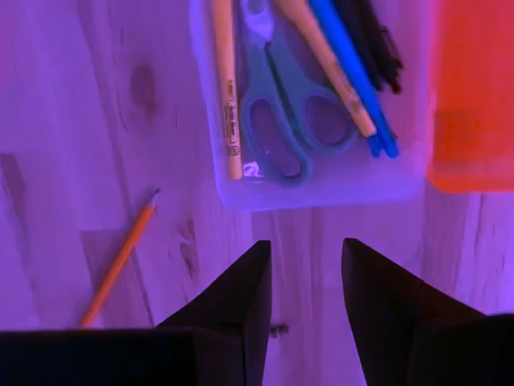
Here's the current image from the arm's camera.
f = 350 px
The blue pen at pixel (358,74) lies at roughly 21.3 cm from the camera.
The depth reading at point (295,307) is 28.6 cm.
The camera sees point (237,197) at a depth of 24.3 cm.
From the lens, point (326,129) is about 22.7 cm away.
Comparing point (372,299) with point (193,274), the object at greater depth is point (193,274).
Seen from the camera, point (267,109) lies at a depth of 22.4 cm.
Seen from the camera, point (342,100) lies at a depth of 21.7 cm.
